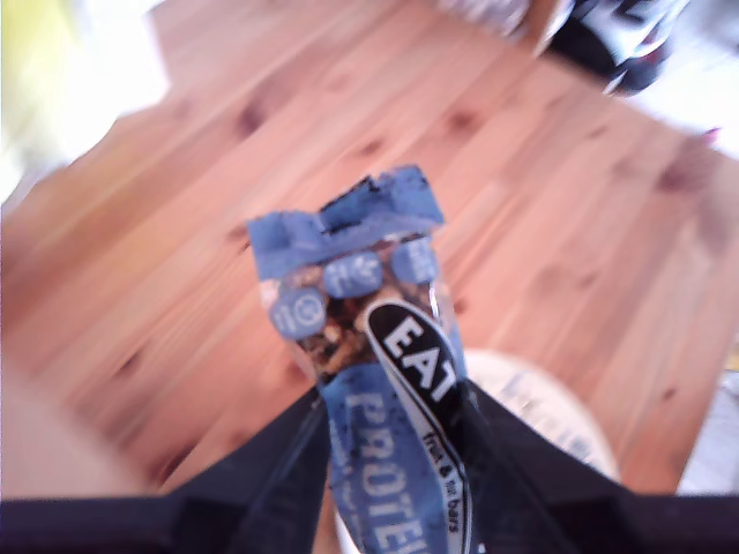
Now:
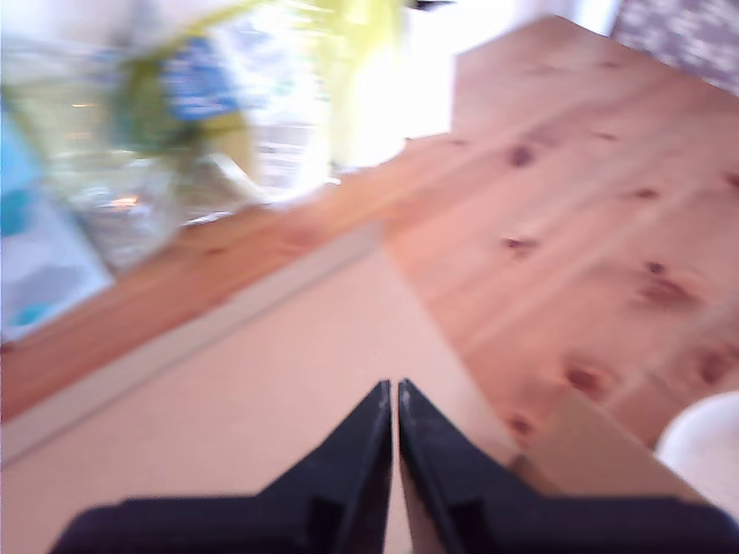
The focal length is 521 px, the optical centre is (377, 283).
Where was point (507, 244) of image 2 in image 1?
[235, 232]
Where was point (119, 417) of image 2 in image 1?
out of view
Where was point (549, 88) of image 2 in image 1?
[278, 29]
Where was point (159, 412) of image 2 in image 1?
out of view
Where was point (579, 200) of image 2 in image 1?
[309, 165]
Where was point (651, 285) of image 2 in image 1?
hidden
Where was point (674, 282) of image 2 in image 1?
hidden
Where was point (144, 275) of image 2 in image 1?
out of view
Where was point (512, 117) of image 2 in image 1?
[239, 71]
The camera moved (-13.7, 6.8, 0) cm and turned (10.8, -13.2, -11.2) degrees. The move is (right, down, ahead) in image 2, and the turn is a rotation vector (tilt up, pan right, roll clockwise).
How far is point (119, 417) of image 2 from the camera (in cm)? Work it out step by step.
Same point in image 1: out of view, so can't triangulate
Depth ≈ 22.9 cm
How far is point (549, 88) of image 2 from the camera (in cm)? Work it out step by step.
Same point in image 1: (278, 29)
Lens distortion: small
Without the rotation = (278, 29) rotated by (-10.8, 13.2, 11.2) degrees = (439, 141)
Shift in x = 439 − 549 = -110 px
Pixels from centre = 439 − 377 = 62 px
Depth = (focal length × move right − pixels from centre × move ahead) ÷ shift = (521 × (-13.7) − 62 × 0) ÷ (-110) = (-7137.7 − 0) ÷ (-110) = -7137.7 ÷ (-110) = 64.9 cm
